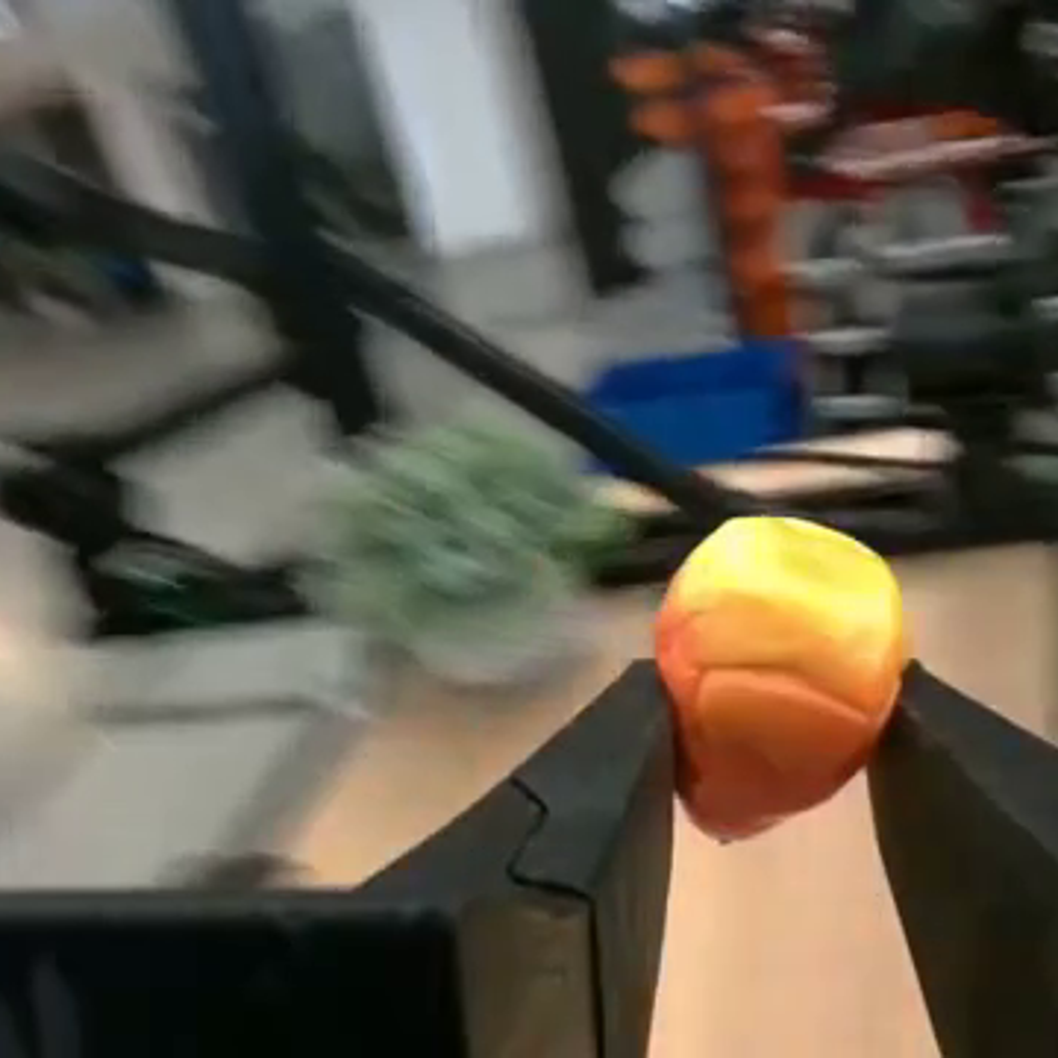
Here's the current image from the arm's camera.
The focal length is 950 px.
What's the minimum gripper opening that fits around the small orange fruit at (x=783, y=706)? 2.5 centimetres
